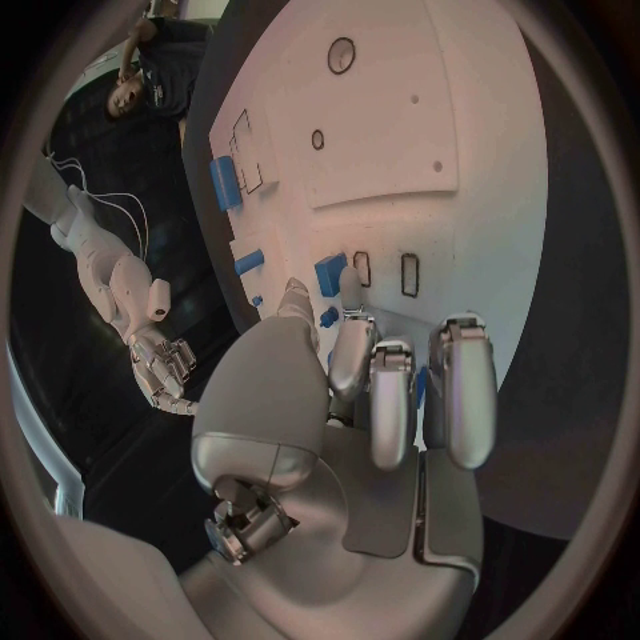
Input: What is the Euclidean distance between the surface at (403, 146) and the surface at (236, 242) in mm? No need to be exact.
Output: 258 mm
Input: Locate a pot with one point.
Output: No pot visible
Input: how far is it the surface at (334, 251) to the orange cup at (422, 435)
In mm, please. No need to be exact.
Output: Not in frame
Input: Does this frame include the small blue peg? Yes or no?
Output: Yes
